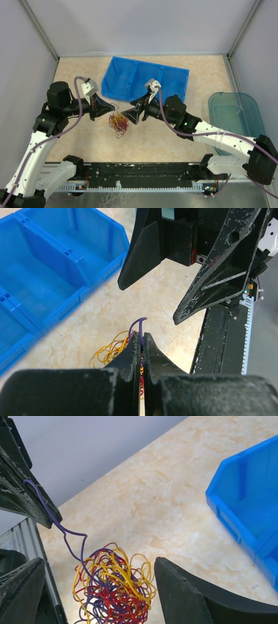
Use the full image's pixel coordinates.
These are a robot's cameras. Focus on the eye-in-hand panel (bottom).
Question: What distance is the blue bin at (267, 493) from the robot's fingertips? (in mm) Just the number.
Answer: 431

